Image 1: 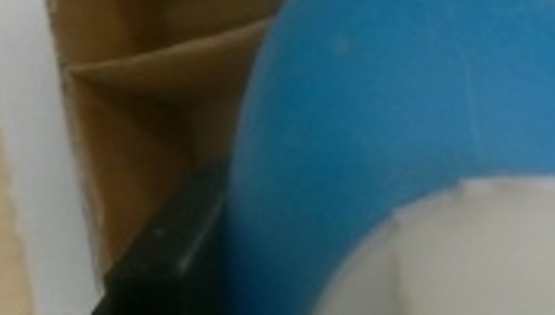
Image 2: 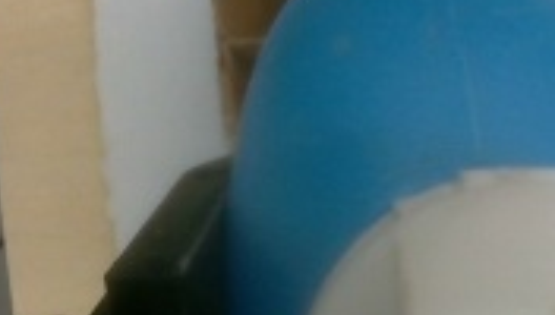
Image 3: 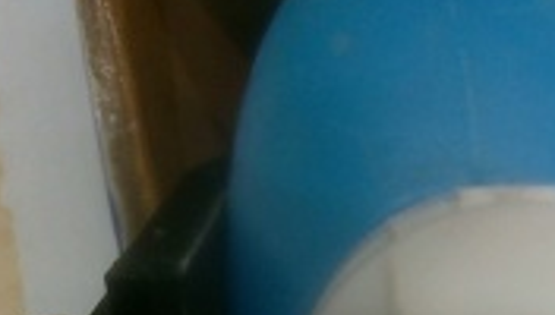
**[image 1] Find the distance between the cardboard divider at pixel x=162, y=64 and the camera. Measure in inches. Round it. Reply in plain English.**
That's 12 in.

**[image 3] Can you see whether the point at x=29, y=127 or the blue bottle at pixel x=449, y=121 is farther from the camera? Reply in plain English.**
Probably the point at x=29, y=127.

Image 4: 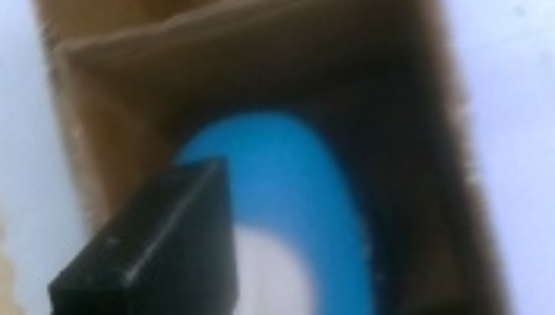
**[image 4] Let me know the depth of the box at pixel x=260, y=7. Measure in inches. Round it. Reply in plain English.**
Around 7 in.

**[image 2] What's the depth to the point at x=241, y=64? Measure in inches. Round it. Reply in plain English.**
It's 10 in away.

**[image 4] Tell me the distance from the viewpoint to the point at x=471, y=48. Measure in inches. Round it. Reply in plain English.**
Approximately 13 in.

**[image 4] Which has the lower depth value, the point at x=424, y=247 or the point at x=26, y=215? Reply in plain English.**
The point at x=424, y=247.

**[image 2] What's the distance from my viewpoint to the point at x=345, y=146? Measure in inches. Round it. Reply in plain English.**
The camera is 3 in from the point at x=345, y=146.

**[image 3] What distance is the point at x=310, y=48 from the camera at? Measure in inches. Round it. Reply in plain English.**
3 in or so.

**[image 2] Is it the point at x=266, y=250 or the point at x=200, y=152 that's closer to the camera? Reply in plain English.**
The point at x=266, y=250 is nearer.

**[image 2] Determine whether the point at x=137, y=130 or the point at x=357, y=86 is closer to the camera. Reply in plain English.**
Closer: the point at x=357, y=86

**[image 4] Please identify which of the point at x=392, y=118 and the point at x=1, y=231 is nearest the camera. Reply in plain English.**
It looks like the point at x=392, y=118 is nearer.

